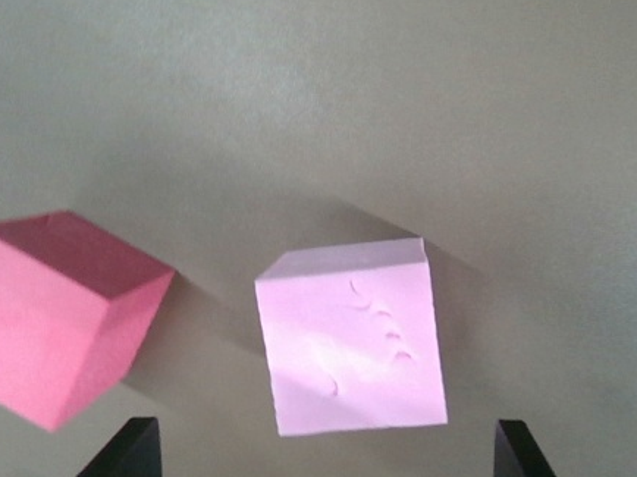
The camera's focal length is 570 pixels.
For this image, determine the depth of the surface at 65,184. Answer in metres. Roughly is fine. Measured from the camera, the surface at 65,184 is 0.27 m away.
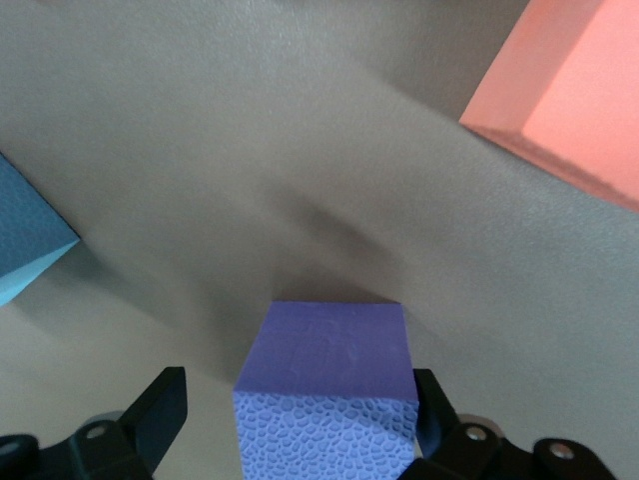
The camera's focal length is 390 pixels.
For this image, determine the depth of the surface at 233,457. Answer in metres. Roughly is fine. Measured from the camera, the surface at 233,457 is 0.22 m away.
